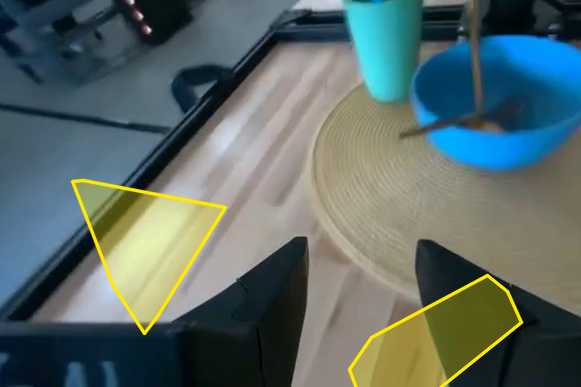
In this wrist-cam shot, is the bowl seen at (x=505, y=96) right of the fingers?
yes
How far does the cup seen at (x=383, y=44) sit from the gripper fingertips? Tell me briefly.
Around 30.8 cm, I'd say.
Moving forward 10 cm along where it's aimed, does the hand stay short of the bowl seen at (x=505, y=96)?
yes
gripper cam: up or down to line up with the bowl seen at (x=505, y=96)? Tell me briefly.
Go up.
